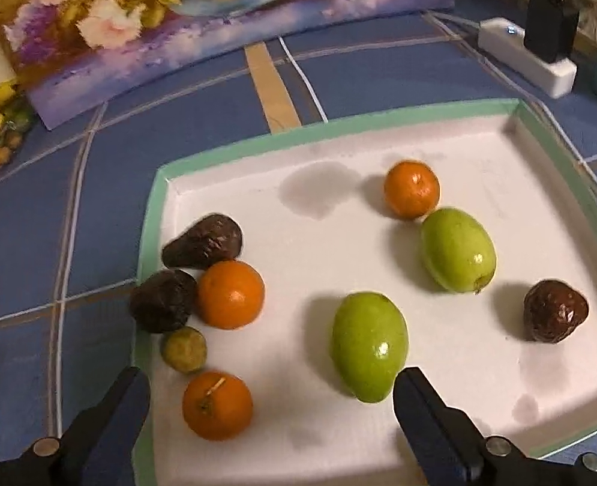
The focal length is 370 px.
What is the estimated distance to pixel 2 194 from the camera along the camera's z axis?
0.348m

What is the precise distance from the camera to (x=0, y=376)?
0.689ft

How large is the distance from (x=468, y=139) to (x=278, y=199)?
154 millimetres

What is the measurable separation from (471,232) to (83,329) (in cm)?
25.3

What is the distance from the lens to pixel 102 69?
37.4 cm

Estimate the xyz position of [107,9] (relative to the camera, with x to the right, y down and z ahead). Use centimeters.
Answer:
(-21.3, -28.0, 32.6)

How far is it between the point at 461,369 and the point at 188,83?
0.377 meters

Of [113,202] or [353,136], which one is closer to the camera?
[353,136]

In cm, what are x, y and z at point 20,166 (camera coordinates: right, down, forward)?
(-35.7, -10.9, 37.2)

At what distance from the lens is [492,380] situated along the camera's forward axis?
0.163 m

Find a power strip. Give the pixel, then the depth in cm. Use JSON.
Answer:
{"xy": [525, 57], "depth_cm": 28.4}

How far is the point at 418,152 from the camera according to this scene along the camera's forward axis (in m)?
0.254

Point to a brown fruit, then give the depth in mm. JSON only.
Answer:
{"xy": [556, 310], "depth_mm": 147}

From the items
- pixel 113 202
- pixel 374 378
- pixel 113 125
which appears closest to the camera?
pixel 374 378

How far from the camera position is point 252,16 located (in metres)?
0.374

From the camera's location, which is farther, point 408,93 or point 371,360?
point 408,93

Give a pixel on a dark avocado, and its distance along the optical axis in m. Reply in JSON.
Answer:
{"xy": [205, 241], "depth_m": 0.209}

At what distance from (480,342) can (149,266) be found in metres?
0.197

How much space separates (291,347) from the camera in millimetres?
192

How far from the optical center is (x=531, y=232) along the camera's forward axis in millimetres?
204
